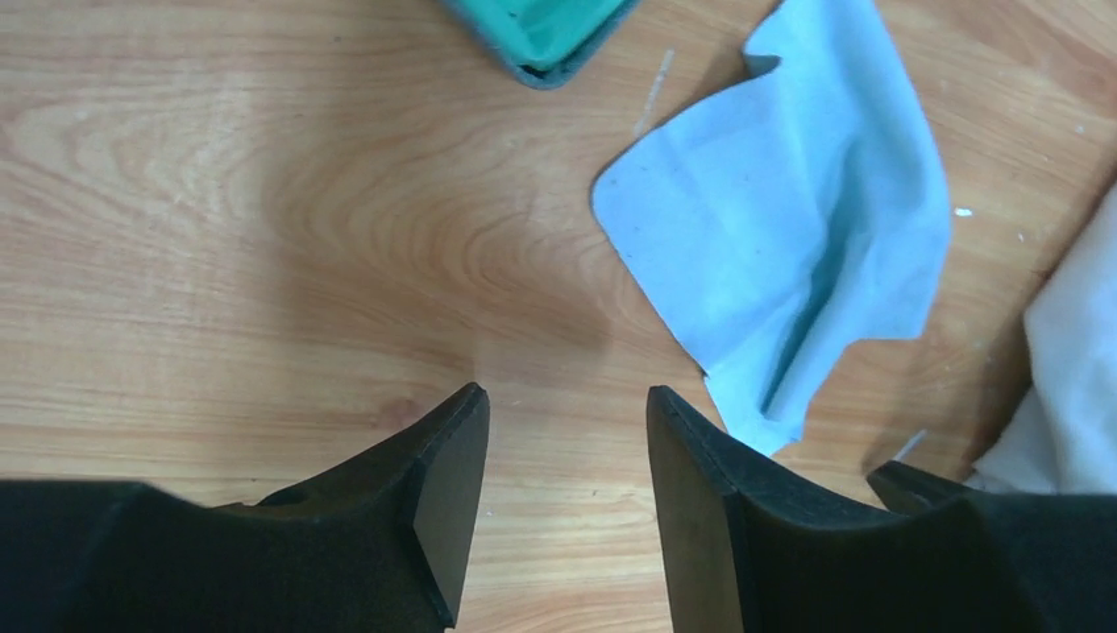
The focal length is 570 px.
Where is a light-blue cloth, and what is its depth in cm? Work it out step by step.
Position in the image: (773, 205)
Opposite edges: (654, 305), (930, 133)
Span in pixels = sqrt((930 - 654)^2 + (305 - 133)^2) = 325 px
Actual span: about 9.2 cm
Distance = focal length * actual span / span in pixels = 570 * 9.2 / 325 = 16.1 cm
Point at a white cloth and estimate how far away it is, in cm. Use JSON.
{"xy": [1053, 455], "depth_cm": 23.5}
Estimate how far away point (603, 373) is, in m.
0.170
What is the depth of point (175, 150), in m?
0.110
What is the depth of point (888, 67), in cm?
15.2
